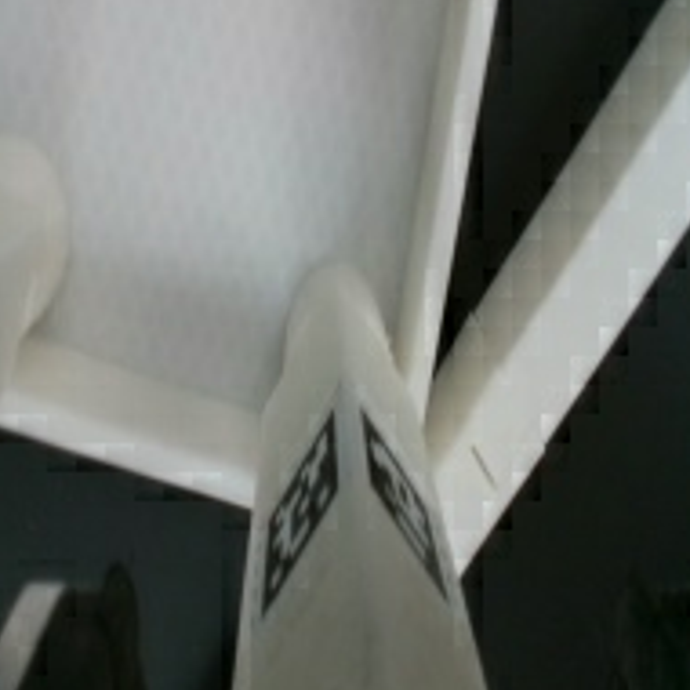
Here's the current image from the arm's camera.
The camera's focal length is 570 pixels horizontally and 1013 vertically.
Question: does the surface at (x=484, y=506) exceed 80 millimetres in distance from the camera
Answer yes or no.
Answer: Yes.

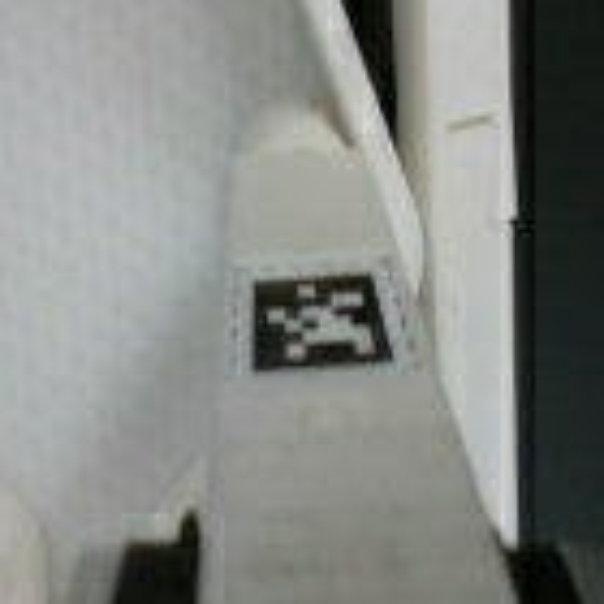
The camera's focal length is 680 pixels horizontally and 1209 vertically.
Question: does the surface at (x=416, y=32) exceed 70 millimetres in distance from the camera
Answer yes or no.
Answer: Yes.

